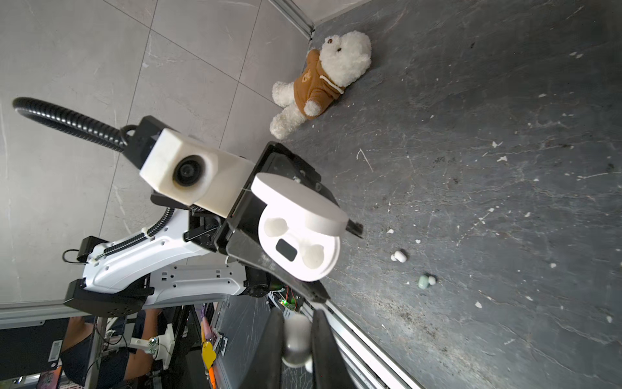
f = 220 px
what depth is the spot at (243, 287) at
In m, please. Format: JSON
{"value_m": 0.512}
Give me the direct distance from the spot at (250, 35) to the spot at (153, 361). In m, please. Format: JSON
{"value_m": 1.549}
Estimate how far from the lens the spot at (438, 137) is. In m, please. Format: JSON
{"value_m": 0.394}
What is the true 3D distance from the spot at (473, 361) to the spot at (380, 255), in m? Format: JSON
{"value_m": 0.185}
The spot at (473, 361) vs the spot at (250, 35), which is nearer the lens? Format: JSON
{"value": "spot at (473, 361)"}
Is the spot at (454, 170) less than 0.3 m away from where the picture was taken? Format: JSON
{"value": false}
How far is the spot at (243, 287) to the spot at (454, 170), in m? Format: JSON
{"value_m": 0.484}
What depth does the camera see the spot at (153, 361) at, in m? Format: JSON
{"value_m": 1.180}
